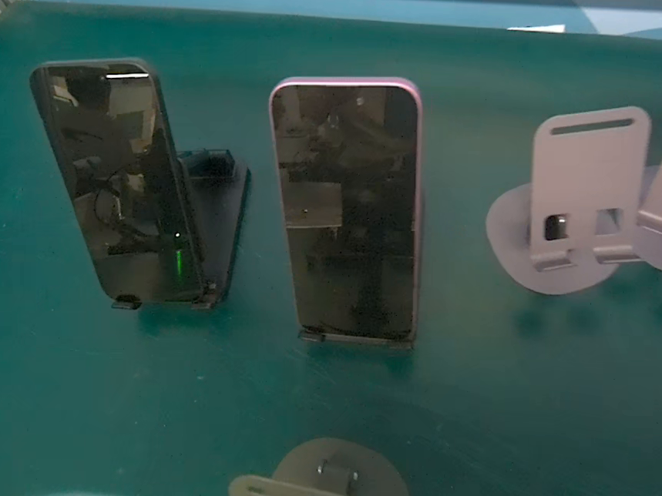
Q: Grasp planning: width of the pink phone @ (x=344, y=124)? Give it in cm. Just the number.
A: 7.1
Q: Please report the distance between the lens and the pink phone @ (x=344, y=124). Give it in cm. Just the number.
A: 24.0
